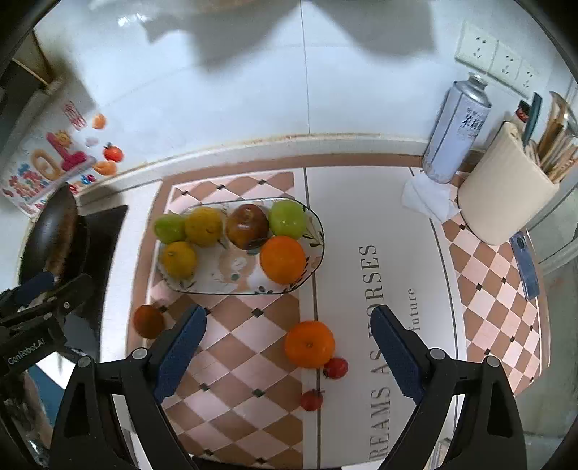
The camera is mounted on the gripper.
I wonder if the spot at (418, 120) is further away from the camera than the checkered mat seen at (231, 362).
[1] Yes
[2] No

[1] Yes

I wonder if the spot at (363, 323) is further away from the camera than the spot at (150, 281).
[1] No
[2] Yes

[1] No

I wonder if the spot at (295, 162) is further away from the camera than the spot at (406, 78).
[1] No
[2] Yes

[2] Yes

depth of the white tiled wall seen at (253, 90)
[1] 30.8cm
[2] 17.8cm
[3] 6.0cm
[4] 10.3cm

[1] 30.8cm

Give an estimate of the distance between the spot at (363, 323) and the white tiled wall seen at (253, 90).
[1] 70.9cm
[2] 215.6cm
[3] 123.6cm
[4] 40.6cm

[4] 40.6cm

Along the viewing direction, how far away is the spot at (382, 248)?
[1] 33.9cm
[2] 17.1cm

[1] 33.9cm

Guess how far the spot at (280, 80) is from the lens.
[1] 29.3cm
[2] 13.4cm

[1] 29.3cm

